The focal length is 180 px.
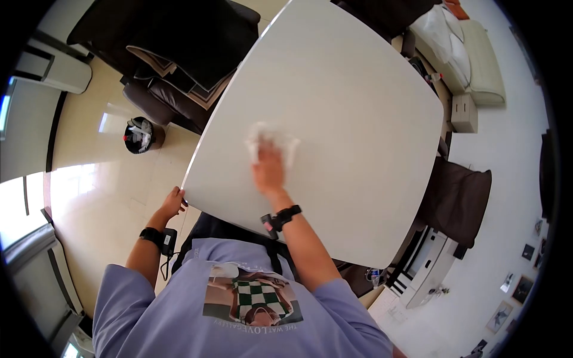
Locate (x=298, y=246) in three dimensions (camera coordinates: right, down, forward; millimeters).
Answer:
(53, 157, 387)

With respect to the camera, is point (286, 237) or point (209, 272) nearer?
point (209, 272)

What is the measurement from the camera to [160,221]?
391mm

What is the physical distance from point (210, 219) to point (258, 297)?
1.373ft

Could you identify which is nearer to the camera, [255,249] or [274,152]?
[255,249]

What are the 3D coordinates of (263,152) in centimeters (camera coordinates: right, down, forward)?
(-3.1, -6.7, 50.8)

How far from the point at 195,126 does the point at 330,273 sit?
0.751 m

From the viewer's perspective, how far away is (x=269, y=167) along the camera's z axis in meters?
0.502

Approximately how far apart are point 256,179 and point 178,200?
0.233 metres

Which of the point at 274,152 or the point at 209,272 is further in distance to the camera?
the point at 274,152

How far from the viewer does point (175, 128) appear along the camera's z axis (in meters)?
1.153

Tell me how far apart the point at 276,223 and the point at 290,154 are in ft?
0.661

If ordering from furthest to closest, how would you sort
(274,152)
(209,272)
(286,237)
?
(274,152) → (286,237) → (209,272)

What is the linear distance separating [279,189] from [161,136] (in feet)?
3.572

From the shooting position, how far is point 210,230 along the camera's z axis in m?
0.505

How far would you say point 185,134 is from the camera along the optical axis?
117.8 centimetres

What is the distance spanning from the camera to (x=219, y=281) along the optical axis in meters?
0.228

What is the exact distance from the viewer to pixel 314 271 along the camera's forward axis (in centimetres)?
33.7

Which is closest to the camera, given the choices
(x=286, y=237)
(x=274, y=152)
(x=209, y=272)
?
(x=209, y=272)

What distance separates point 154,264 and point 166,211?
0.147 metres

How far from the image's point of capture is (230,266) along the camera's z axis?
29.4cm

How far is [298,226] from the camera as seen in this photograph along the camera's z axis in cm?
41.2

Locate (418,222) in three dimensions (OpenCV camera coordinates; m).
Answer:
(0.781, 0.248, 0.740)
